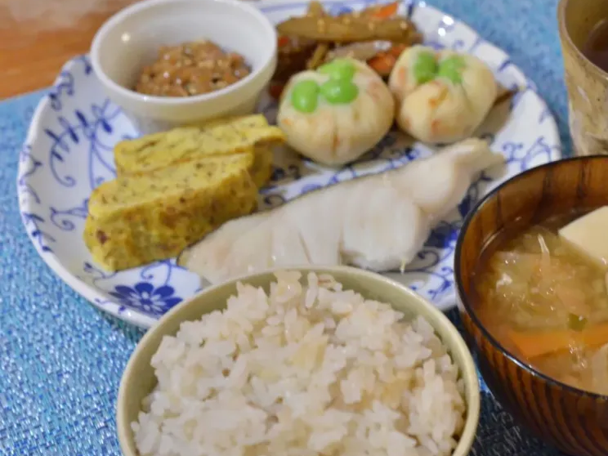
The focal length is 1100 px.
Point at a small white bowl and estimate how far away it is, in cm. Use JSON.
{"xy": [178, 29], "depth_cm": 50.2}
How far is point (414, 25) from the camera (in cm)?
52.4
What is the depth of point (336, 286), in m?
0.366
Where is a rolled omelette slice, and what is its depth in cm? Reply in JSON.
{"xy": [167, 210], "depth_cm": 42.3}
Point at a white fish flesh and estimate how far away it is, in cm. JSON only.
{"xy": [347, 220], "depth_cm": 43.0}
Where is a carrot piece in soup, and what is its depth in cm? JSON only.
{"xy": [578, 337], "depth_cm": 34.7}
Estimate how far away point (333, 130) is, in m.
0.457
